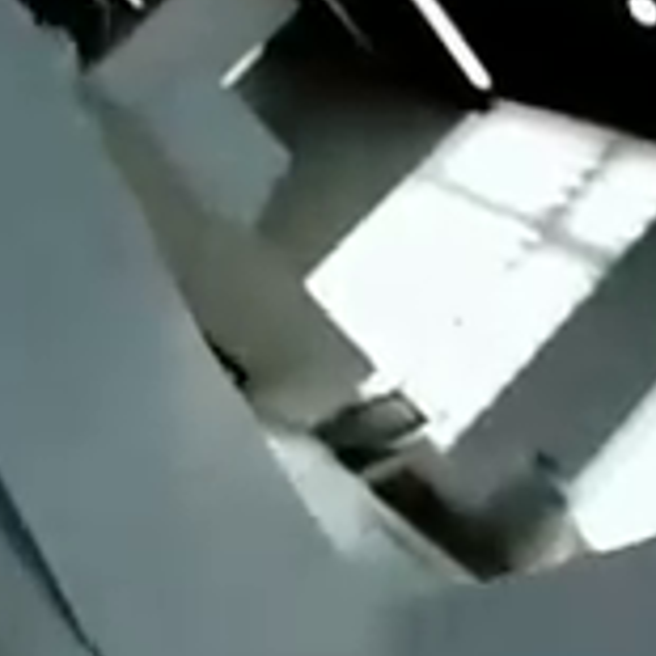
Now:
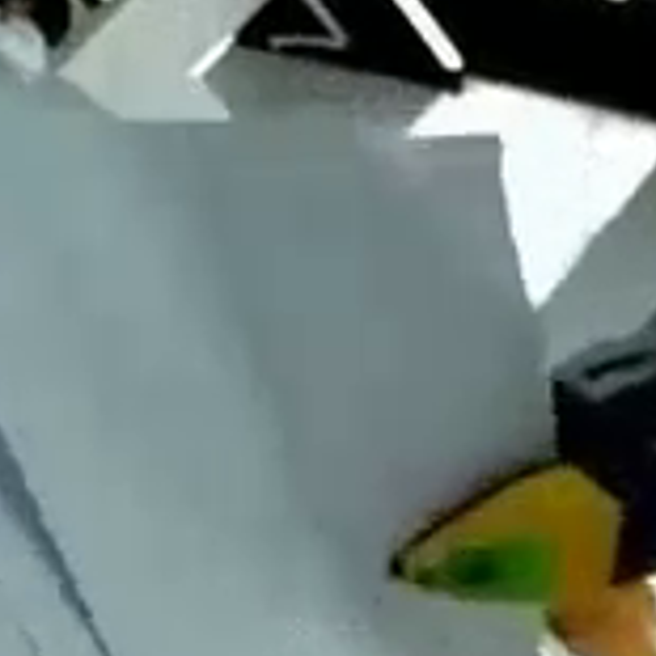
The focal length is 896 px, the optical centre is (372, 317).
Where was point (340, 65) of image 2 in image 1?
[370, 81]
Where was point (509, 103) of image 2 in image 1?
[535, 125]
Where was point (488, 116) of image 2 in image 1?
[513, 136]
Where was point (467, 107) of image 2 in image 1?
[492, 126]
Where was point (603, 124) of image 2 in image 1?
[624, 151]
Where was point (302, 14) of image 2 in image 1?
[332, 27]
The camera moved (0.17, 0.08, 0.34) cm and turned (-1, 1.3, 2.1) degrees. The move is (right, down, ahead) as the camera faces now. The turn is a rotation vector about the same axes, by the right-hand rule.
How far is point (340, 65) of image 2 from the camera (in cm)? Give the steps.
In image 1: (370, 81)
Lens distortion: too large to triangulate
Depth: about 599.2 cm
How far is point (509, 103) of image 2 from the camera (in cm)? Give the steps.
In image 1: (535, 125)
Lens distortion: small
Corrected for the turn = (535, 125) rotated by (1, -1.3, -2.1) degrees = (507, 104)
Shift in x = 507 - 509 = -2 px, too small to triangulate
Depth: about 460.2 cm
